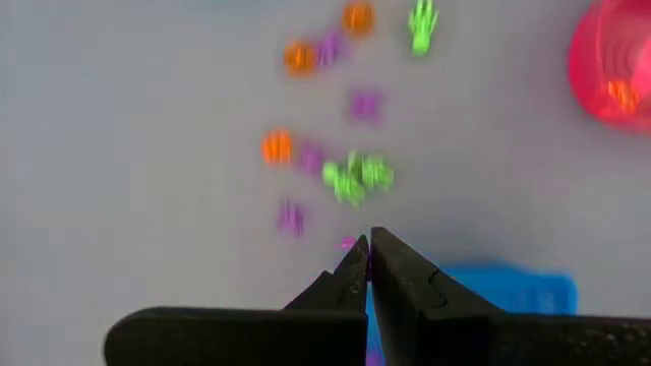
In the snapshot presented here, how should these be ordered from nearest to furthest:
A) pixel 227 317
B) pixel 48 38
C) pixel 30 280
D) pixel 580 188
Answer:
pixel 227 317 → pixel 580 188 → pixel 48 38 → pixel 30 280

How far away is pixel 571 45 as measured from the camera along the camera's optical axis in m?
0.220

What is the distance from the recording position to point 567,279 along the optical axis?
0.180 metres

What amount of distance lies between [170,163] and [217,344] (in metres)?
0.257

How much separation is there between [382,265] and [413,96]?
185mm

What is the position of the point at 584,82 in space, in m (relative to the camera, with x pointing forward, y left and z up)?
(0.211, -0.165, 0.067)

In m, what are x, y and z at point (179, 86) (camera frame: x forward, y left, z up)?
(0.257, 0.117, 0.078)

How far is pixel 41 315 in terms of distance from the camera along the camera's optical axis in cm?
28.9

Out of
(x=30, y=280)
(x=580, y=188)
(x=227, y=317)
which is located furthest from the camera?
(x=30, y=280)

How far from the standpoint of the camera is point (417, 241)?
0.814 ft

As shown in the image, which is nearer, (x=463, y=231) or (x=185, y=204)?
(x=463, y=231)

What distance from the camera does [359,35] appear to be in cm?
23.8

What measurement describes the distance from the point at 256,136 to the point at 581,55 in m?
0.224

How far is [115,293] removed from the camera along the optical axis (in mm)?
279

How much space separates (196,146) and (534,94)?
253mm

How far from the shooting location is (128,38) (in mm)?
257

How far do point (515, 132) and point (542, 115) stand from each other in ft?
0.071

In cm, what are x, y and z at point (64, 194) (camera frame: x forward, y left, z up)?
(27.6, 22.3, -0.7)

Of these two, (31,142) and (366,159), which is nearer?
(366,159)

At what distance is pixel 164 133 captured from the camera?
261 mm

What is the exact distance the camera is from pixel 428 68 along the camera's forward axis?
23.5 cm

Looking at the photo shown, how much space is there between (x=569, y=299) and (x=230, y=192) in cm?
23.3

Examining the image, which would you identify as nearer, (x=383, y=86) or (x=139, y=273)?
(x=383, y=86)
